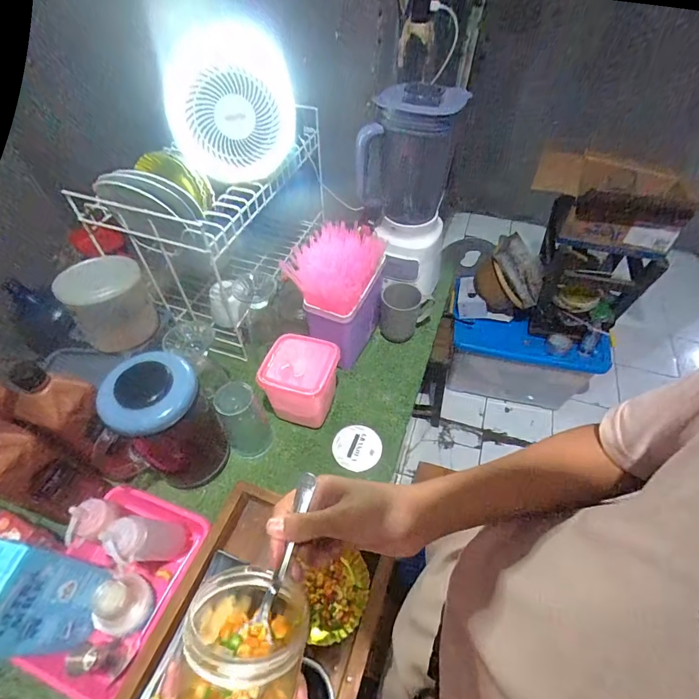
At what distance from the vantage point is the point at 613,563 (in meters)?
0.217

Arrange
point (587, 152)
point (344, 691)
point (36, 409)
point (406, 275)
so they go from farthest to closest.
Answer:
point (587, 152) > point (406, 275) > point (36, 409) > point (344, 691)

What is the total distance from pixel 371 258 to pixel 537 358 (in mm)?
1156

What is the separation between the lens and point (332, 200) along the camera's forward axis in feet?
3.042

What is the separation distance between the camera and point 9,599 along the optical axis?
0.393 m

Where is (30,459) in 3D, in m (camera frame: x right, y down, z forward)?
(-0.385, 0.133, 0.468)

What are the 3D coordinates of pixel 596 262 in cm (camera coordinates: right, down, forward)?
(86.2, -30.3, 135.4)

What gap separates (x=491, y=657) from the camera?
0.245 metres

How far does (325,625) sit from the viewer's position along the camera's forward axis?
49.6 cm

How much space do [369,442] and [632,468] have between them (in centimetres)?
38.7

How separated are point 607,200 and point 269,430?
3.966 feet

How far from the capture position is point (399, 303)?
2.590ft

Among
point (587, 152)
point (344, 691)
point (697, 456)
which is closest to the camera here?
point (697, 456)

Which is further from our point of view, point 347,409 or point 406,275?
point 406,275

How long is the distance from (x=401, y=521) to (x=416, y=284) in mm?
590

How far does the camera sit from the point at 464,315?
1671 millimetres

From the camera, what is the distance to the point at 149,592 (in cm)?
53.6

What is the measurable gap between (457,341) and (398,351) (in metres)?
0.860

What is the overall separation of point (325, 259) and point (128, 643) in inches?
23.27

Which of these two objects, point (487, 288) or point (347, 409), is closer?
point (347, 409)

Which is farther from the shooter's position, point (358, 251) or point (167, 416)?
point (358, 251)

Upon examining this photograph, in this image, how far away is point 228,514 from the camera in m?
0.562

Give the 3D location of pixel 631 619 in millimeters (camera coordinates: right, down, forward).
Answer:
(134, 128, 185)
